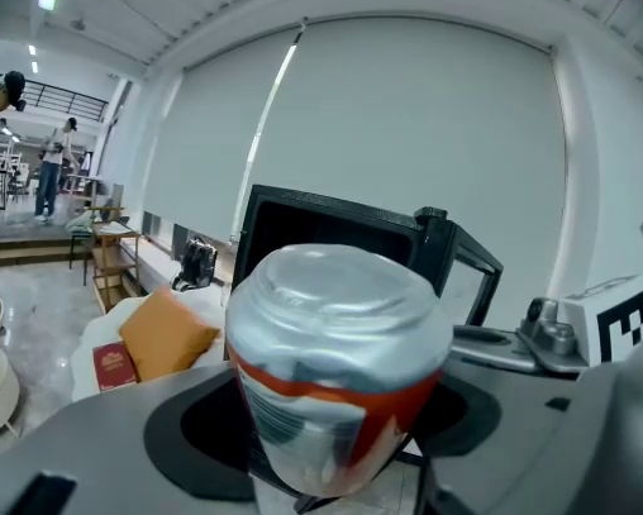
- what's the real distance the surface at [184, 185] to the surface at [330, 158]
[A] 210.8 centimetres [B] 51.6 centimetres [C] 131.8 centimetres [D] 82.5 centimetres
- [C] 131.8 centimetres
- Compute the norm of the vector from the surface at [171, 153] to the surface at [208, 315].
[A] 97.0 centimetres [B] 175.8 centimetres
- [B] 175.8 centimetres
- The surface at [171, 153] and the surface at [441, 177]: which is further from the camera?
[A] the surface at [441, 177] [B] the surface at [171, 153]
- [B] the surface at [171, 153]
- Give the depth of the surface at [277, 141] relative to the camera.
[A] 167.1 centimetres [B] 103.7 centimetres
- [B] 103.7 centimetres
- Estimate the camera's range to the surface at [208, 315].
[A] 44.3 centimetres [B] 24.5 centimetres [C] 80.2 centimetres
- [C] 80.2 centimetres
- what depth is the surface at [284, 179] at
[A] 555.2 centimetres [B] 316.4 centimetres [C] 180.3 centimetres [D] 102.8 centimetres
- [D] 102.8 centimetres
